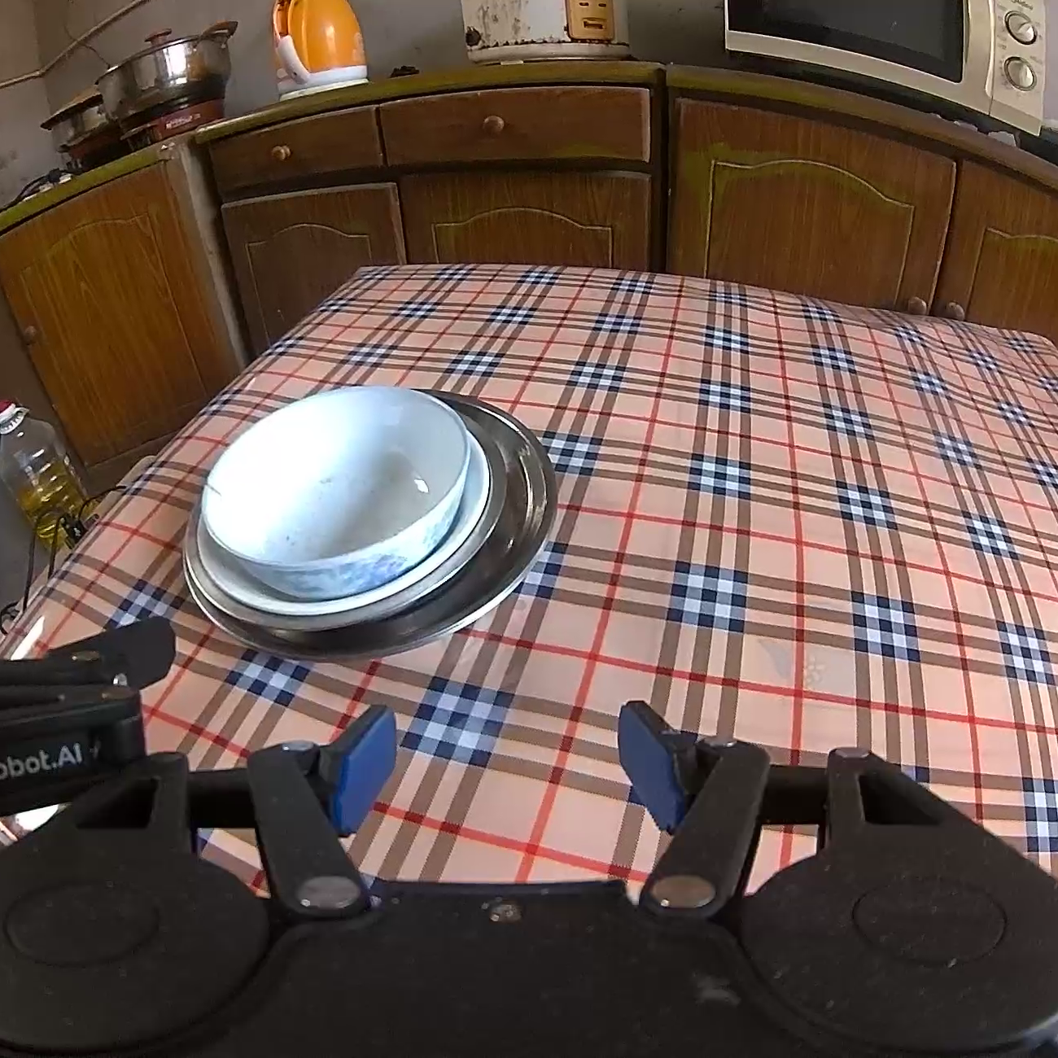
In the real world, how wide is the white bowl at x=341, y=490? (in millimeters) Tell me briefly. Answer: Width-wise, the white bowl at x=341, y=490 comes in at 126 mm.
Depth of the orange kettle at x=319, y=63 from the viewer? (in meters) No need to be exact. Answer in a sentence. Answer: Measured from the camera, the orange kettle at x=319, y=63 is 0.71 m away.
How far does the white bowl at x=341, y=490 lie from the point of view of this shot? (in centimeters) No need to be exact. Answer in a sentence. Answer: In camera coordinates, the white bowl at x=341, y=490 has a depth of 33 cm.
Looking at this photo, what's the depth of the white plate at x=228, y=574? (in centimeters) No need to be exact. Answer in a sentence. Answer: The white plate at x=228, y=574 is at a depth of 26 cm.
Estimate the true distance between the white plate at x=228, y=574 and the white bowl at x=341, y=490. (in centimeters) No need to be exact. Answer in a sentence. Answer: The estimated distance from the white bowl at x=341, y=490 to the white plate at x=228, y=574 is 9 cm.
